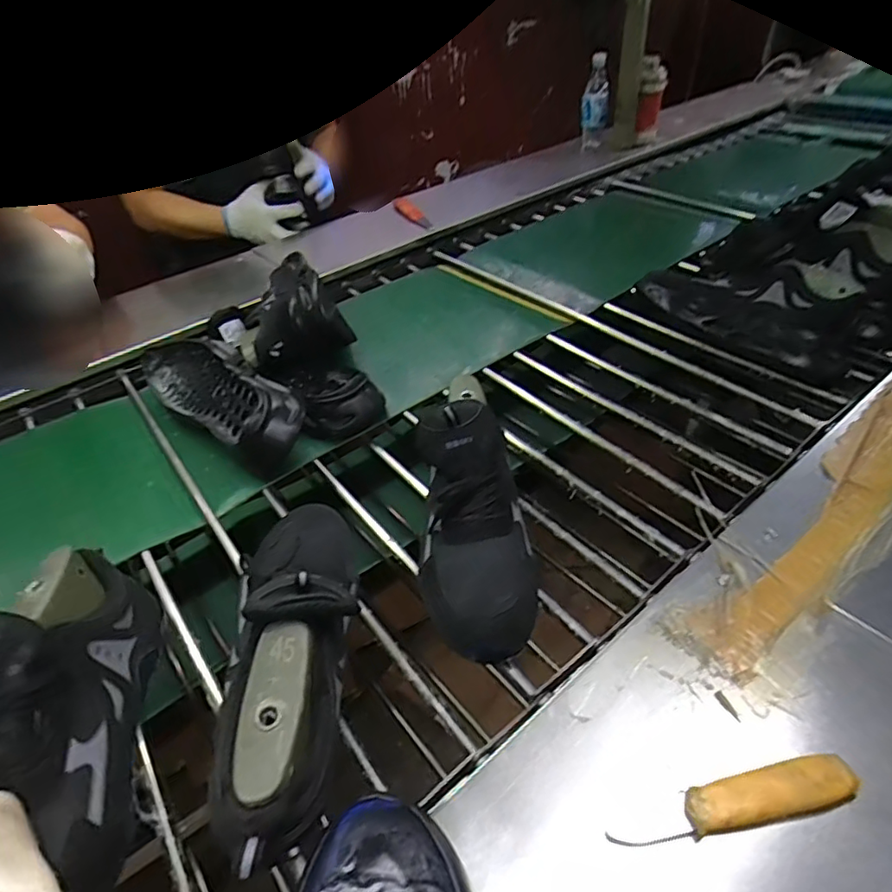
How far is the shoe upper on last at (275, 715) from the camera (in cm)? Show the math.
Opposite edges: (323, 504), (245, 880)
True span across the line of sight ≈ 29.5 cm
Span in the image = √((323 - 245)² + (880 - 504)²) = 384 px
Focal length ≈ 560 px
Distance = focal length × true span / span in the image = 560 × 29.5 / 384 = 43.0 cm
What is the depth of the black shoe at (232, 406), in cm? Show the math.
Opposite edges: (145, 352), (289, 455)
True span across the line of sight ≈ 23.9 cm
Span in the image = √((289 - 145)² + (455 - 352)²) = 177 px
Distance = focal length × true span / span in the image = 560 × 23.9 / 177 = 75.6 cm
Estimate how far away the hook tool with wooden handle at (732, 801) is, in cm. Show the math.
Opposite edges: (605, 836), (855, 774)
True span across the line of sight ≈ 16.7 cm
Span in the image = √((855 - 605)² + (836 - 774)²) = 258 px
Distance = focal length × true span / span in the image = 560 × 16.7 / 258 = 36.2 cm
